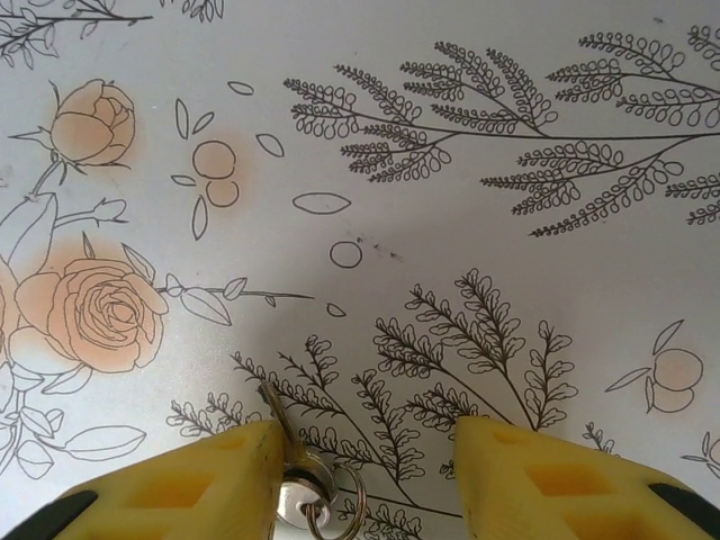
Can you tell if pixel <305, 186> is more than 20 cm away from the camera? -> no
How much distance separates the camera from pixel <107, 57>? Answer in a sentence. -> In this image, the depth of pixel <107, 57> is roughly 8.6 cm.
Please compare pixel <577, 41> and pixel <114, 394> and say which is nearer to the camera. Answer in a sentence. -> Pixel <577, 41> and pixel <114, 394> differ in depth, and the closer of them is pixel <577, 41>.
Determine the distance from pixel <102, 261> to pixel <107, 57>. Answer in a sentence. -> From pixel <102, 261> to pixel <107, 57> it is 4.1 cm.
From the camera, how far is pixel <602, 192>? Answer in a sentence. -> The range from the camera to pixel <602, 192> is 8.1 cm.
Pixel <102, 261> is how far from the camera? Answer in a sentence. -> Relative to the camera, pixel <102, 261> sits at a depth of 9.3 cm.
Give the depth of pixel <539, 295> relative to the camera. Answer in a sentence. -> Measured from the camera, pixel <539, 295> is 8.5 cm away.
